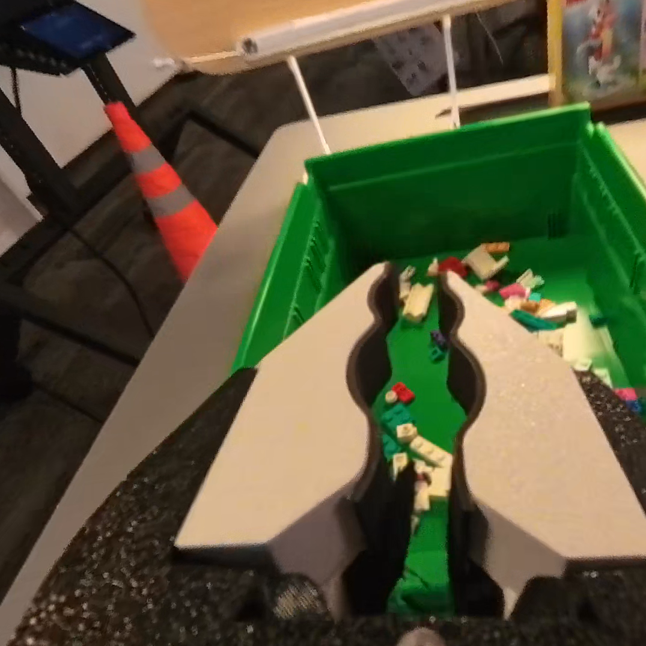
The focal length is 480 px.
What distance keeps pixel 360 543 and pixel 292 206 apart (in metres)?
0.287

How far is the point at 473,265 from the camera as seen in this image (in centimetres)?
36.5

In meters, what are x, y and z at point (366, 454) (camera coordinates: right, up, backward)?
(0.008, -0.021, -0.077)

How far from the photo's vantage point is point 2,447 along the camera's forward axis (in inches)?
63.43

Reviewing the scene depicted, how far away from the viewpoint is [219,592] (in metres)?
0.063

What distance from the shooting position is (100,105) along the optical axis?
3.448 m

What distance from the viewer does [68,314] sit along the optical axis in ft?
4.501

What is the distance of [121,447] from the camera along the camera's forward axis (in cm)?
37.5

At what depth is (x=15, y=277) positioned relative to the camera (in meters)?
1.393

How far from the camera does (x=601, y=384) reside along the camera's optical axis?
0.272 ft

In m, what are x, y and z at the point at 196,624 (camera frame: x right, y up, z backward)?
(-0.014, -0.035, -0.060)

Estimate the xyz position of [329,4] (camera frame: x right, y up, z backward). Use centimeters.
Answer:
(1.0, 26.3, -40.8)

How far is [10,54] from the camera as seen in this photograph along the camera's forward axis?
132.0cm
